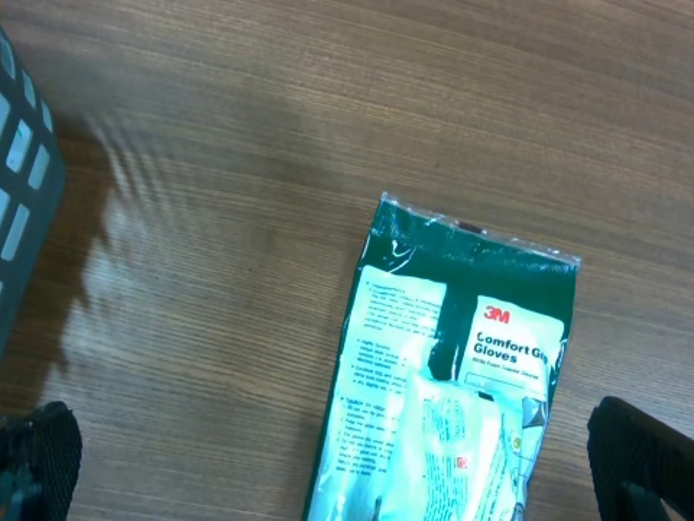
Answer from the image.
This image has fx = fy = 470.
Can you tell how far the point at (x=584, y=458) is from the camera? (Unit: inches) The depth is 11.3 in.
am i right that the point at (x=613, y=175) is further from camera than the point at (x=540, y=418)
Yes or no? Yes.
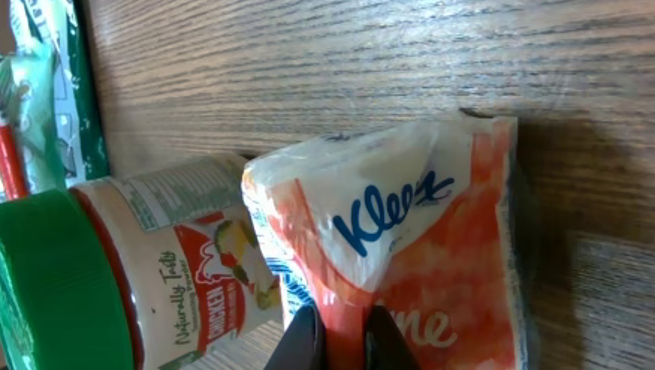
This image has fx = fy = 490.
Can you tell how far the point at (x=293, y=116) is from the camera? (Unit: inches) The depth is 6.3 in.
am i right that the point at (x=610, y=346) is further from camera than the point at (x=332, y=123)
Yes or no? No.
